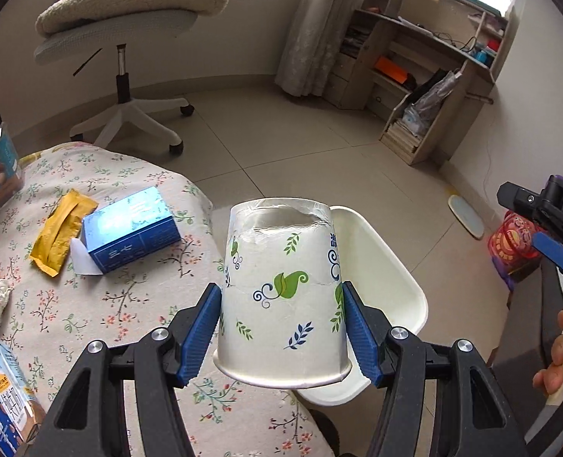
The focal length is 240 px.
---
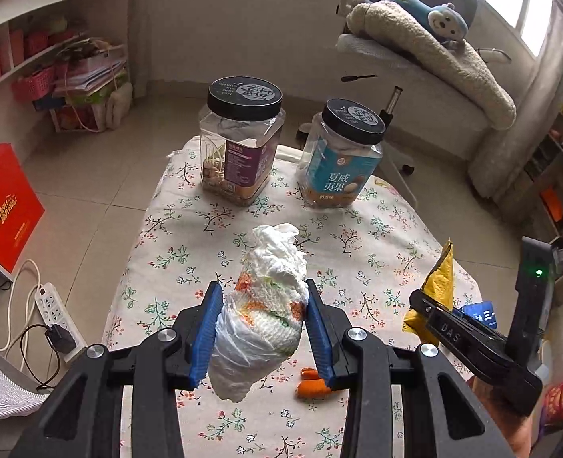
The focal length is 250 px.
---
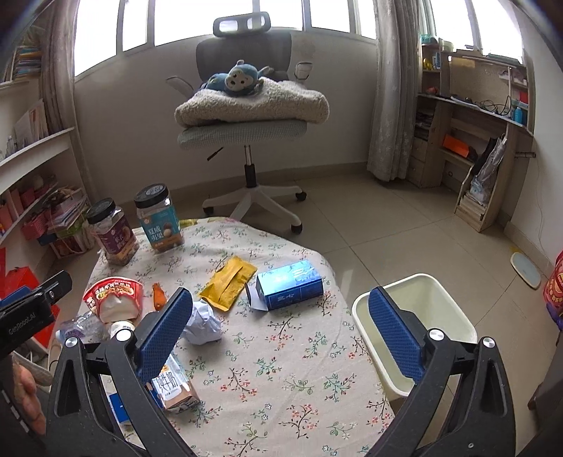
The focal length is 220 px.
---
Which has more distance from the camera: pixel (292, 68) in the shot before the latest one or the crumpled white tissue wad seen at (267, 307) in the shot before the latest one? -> pixel (292, 68) in the shot before the latest one
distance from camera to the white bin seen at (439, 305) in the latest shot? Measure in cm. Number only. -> 36.5
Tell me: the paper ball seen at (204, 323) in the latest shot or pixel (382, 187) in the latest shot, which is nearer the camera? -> paper ball seen at (204, 323) in the latest shot
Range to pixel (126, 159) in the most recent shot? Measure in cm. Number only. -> 108.8
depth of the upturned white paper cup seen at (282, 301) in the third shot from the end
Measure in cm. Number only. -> 9.2
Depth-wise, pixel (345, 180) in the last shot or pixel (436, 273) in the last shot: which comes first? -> pixel (436, 273) in the last shot
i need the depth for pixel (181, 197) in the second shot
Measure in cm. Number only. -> 35.7
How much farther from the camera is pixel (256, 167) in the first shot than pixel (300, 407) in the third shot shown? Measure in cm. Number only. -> 57.5
